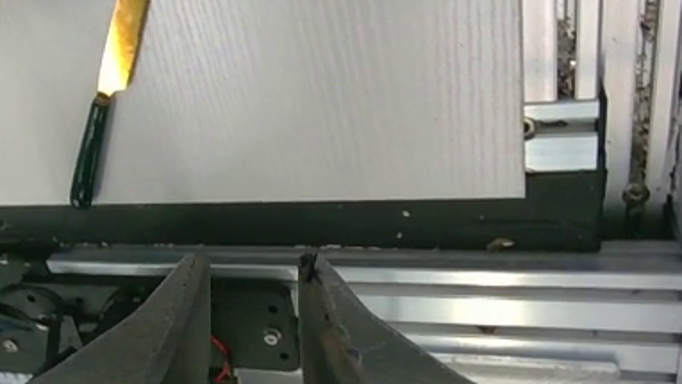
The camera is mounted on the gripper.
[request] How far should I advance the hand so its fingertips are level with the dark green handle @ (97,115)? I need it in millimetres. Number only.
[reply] 198
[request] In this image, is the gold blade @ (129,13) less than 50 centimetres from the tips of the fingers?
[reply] yes
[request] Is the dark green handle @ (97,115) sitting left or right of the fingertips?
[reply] left
